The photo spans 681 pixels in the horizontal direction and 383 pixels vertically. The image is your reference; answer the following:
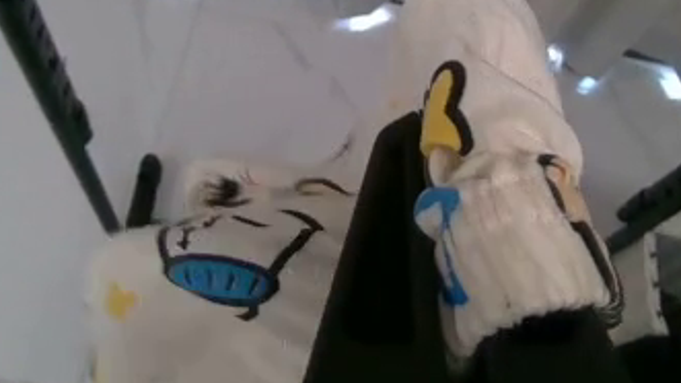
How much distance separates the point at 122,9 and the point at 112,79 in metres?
0.17

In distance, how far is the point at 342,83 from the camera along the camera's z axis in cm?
139.8

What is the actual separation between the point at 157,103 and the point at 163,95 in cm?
2.1

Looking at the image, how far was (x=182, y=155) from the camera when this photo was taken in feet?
4.20

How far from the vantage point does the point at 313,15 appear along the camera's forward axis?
1450mm

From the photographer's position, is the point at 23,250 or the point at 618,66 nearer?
the point at 23,250

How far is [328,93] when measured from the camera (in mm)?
1382

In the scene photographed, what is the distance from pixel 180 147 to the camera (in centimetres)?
129.5

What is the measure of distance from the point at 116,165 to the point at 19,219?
185 millimetres

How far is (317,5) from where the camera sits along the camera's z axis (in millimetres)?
1465

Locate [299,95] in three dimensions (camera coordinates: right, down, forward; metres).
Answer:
(-0.082, -0.198, 1.371)

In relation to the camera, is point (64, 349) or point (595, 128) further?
point (595, 128)

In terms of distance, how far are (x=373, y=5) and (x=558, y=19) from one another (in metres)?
0.39

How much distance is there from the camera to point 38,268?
117.4 centimetres

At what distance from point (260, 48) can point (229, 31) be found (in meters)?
0.07

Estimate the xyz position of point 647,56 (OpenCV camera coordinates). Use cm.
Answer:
(71.0, -31.2, 148.9)

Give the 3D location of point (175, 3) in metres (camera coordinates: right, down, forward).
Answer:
(-0.348, -0.402, 1.417)

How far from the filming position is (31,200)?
1.22 m

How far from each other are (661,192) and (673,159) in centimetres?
75.8

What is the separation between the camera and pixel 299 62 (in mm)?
1401
